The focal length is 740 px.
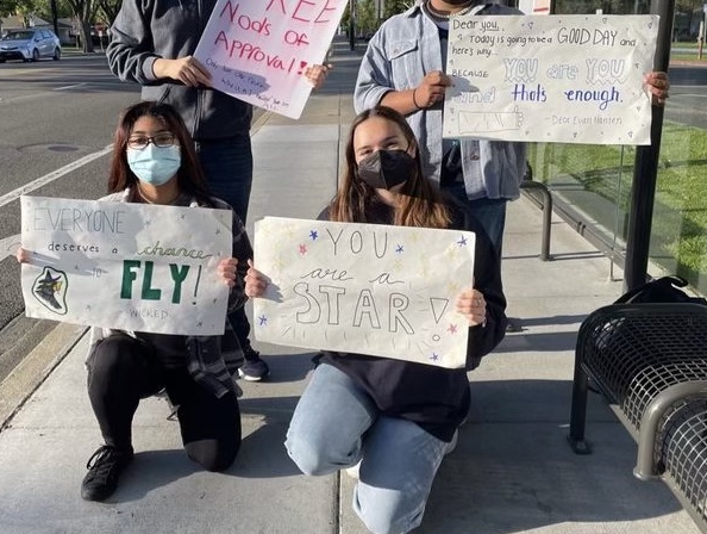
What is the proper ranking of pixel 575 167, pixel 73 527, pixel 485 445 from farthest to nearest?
pixel 575 167, pixel 485 445, pixel 73 527

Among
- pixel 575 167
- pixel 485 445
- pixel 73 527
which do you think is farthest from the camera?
pixel 575 167

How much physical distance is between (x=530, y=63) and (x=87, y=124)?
1100 centimetres

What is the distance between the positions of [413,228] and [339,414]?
644mm

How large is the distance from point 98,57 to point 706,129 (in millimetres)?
45480

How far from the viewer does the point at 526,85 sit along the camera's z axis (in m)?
2.81

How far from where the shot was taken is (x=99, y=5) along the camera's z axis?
2550 inches

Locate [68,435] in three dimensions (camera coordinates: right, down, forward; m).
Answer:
(-1.13, 0.67, 2.90)

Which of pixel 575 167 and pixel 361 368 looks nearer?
pixel 361 368

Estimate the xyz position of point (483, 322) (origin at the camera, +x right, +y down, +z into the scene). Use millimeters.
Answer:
(404, 171, 2338)

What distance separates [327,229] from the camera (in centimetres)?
237

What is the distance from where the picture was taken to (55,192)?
7265 millimetres

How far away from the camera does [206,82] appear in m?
2.73

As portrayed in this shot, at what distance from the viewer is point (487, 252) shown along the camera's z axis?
2.45m

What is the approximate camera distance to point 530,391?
330cm

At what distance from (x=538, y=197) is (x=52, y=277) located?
4921 mm

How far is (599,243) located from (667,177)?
727mm

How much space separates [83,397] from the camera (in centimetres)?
322

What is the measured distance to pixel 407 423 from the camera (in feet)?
8.02

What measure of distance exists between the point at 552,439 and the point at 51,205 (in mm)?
2069

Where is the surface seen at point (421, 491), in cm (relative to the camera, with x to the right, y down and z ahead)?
(21, 69, 232)

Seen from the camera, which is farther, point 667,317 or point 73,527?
point 667,317
